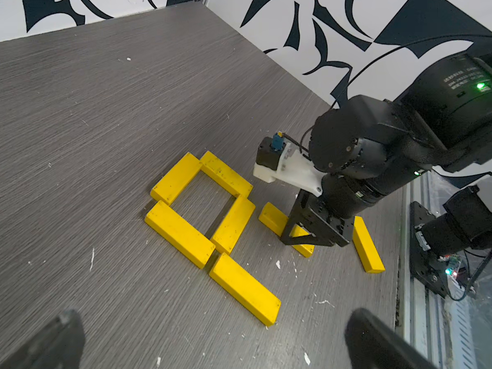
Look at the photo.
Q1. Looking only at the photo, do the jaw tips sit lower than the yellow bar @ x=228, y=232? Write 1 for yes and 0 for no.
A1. 1.

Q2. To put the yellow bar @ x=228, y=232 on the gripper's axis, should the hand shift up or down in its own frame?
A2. In the gripper's frame, the vertical direction toward the yellow bar @ x=228, y=232 is down.

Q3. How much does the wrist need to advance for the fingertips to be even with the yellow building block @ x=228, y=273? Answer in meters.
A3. Close to 0.180 meters.

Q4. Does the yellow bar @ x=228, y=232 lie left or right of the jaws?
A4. Hmm, right.

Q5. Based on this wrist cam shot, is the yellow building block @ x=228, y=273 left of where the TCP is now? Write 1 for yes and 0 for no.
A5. 0

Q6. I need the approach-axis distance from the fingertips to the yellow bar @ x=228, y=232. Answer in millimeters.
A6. The yellow bar @ x=228, y=232 is 229 millimeters ahead.

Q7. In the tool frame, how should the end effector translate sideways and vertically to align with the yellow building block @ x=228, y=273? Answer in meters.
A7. Move 0.024 meters to the right and 0.165 meters down.

